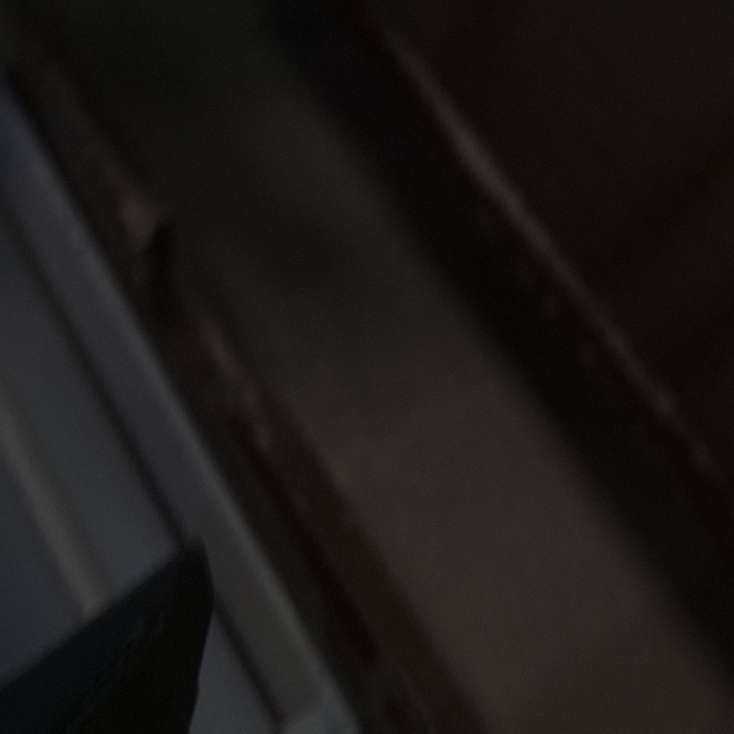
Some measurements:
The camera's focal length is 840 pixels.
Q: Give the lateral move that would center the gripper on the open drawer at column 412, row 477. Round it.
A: 3 centimeters to the left
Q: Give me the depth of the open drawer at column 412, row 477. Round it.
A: 26 centimeters
